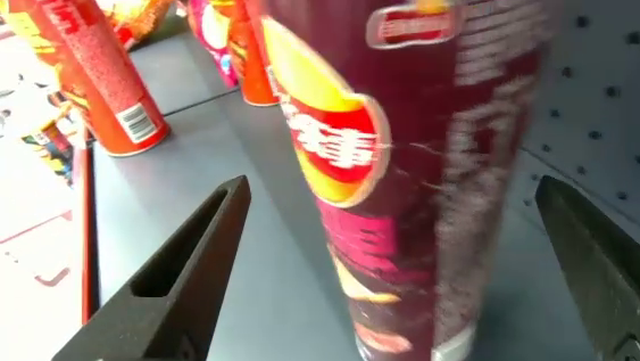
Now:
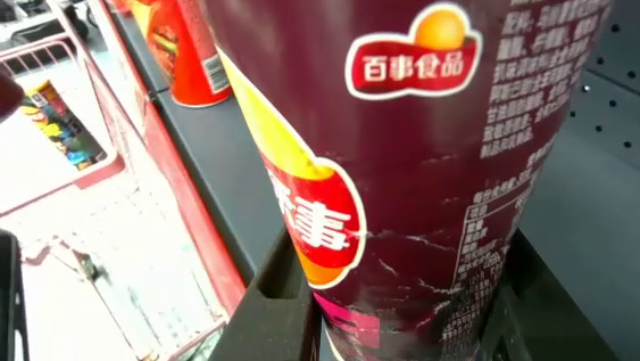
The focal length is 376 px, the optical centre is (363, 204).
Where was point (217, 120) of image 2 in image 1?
[132, 169]
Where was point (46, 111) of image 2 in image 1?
[48, 148]
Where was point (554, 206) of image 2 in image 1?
hidden
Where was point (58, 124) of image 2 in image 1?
[60, 160]
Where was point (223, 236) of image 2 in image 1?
[87, 293]
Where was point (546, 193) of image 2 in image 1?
hidden
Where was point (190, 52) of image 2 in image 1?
[101, 107]
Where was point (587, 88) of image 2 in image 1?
hidden
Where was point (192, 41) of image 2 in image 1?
[100, 97]
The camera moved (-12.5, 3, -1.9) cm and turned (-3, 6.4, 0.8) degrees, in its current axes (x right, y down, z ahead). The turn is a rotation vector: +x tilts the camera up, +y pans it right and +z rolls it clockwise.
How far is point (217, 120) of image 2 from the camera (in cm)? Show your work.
In image 1: (132, 169)
Lens distortion: small
With the camera's turn undone = (132, 169) rotated by (3, -6.4, -0.8) degrees = (67, 149)
Disparity in x = 67 − 217 = -150 px
Pixels from centre = 67 − 363 = -296 px
Depth = (focal length × move right − pixels from centre × move ahead) ÷ disparity = (376 × (-12.5) − (-296) × (-1.9)) ÷ (-150) = (-4700 − 562.4) ÷ (-150) = -5262.4 ÷ (-150) = 35.1 cm
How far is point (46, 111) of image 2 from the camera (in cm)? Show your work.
In image 1: (48, 148)
Lens distortion: small
With the camera's turn undone = (48, 148) rotated by (3, -6.4, -0.8) degrees = (-36, 126)
Disparity in x = -36 − 46 = -82 px
Pixels from centre = -36 − 363 = -399 px
Depth = (focal length × move right − pixels from centre × move ahead) ÷ disparity = (376 × (-12.5) − (-399) × (-1.9)) ÷ (-82) = (-4700 − 758.1) ÷ (-82) = -5458.1 ÷ (-82) = 66.6 cm
